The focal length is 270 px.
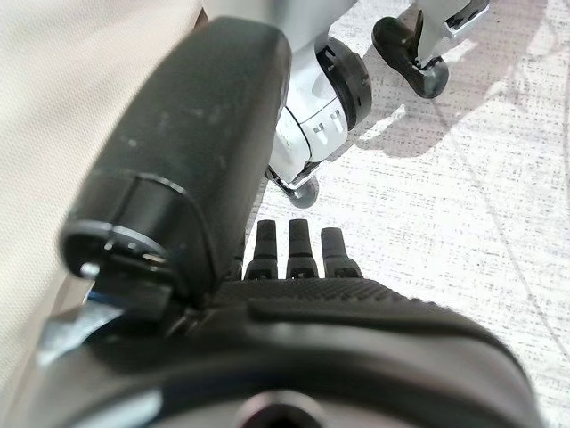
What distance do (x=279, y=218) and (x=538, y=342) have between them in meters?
0.520

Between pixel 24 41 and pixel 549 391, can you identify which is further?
pixel 549 391

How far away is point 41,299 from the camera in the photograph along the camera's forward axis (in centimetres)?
32.1

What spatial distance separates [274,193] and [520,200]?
18.05 inches

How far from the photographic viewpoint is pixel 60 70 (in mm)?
286

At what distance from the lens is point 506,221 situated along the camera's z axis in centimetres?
49.4

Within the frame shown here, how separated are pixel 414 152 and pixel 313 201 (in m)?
0.220

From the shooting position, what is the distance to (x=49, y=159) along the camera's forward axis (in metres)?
0.295

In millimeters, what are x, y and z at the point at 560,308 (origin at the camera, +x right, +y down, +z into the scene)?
(528, 171, 464)

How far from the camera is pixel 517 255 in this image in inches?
19.15

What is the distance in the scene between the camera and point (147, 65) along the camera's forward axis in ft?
1.136

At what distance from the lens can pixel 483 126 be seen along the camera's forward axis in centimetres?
51.3

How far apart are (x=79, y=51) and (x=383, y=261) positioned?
572 mm

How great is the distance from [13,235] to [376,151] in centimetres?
58.4

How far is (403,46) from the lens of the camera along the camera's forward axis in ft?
1.659

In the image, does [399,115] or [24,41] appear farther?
[399,115]

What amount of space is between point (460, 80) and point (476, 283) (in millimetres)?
391

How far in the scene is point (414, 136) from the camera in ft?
1.763

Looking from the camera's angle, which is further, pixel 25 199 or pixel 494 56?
pixel 494 56

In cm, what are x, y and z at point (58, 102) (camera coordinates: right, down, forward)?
(-22.2, -11.9, 29.0)

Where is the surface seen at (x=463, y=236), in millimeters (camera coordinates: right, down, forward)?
(378, 46, 508)
